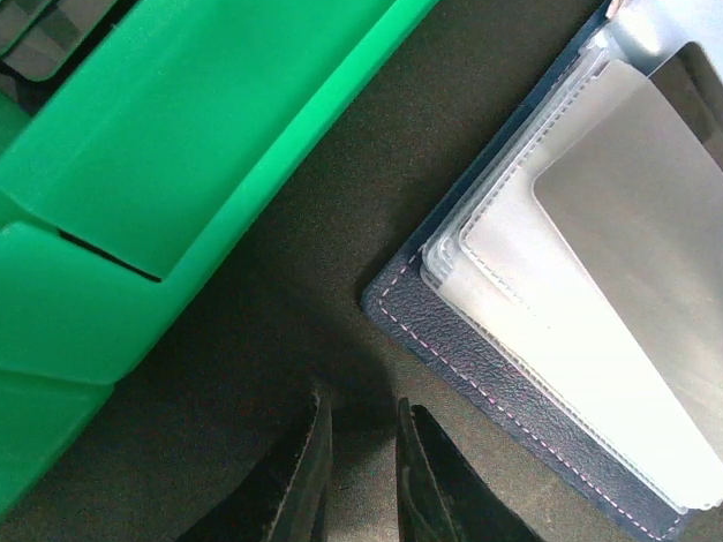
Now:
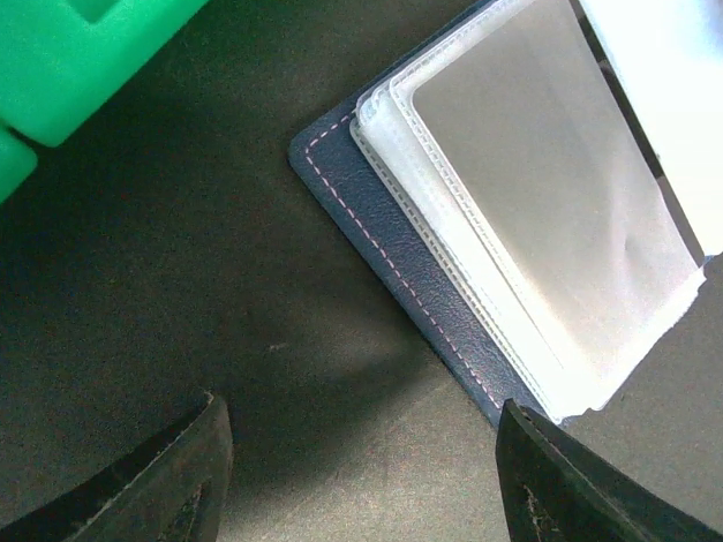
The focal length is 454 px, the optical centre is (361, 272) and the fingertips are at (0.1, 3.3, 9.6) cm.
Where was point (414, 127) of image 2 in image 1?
[484, 268]
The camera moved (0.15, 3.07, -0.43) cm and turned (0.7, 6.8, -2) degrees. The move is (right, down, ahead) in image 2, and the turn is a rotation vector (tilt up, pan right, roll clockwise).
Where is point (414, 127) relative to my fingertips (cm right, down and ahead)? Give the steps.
Same point in image 1: (484, 268)
Lens distortion: small
With the camera's turn undone = (484, 268) rotated by (-0.7, -6.8, 2) degrees = (428, 277)
Shift in y = 277 - 127 = 150 px
Pixels from centre = 277 - 272 = 5 px
Depth = (focal length * move down - pixels from centre * move ahead) / shift = (454 * 3.07 - 5 * (-0.43)) / 150 = (1393.78 - (-2.15)) / 150 = 1395.93 / 150 = 9.3 cm
Right of the camera = (x - centre x) * depth / focal length = (414 - 361) * 9.3 / 454 = 1.1 cm
Down from the camera = (y - centre y) * depth / focal length = (127 - 272) * 9.3 / 454 = -3.0 cm
From the fingertips = (right, down, depth) - fingertips = (1.1, -3.0, 9.3) - (0.1, 3.3, 9.6) = (1.0, -6.3, -0.3) cm
Between the fingers? no
